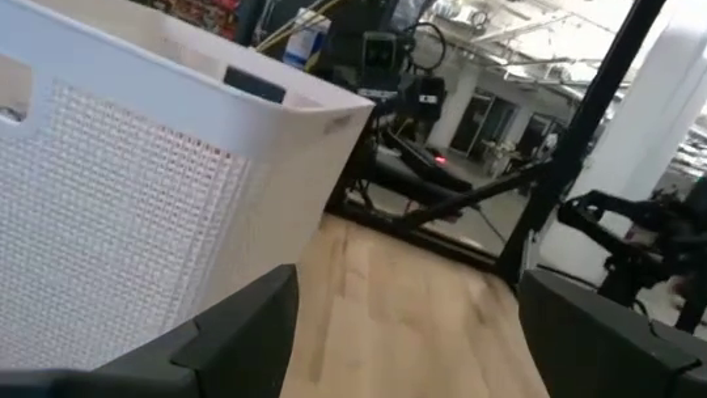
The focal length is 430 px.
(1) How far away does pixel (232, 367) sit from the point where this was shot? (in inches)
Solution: Estimated at 2.7 in.
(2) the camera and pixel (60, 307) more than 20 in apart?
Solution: No.
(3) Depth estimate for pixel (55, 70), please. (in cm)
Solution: 18.1 cm.
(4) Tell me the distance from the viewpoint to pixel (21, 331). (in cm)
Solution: Close to 21.9 cm.
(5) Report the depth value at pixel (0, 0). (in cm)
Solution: Close to 17.5 cm.
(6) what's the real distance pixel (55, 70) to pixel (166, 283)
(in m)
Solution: My estimate is 0.103 m.
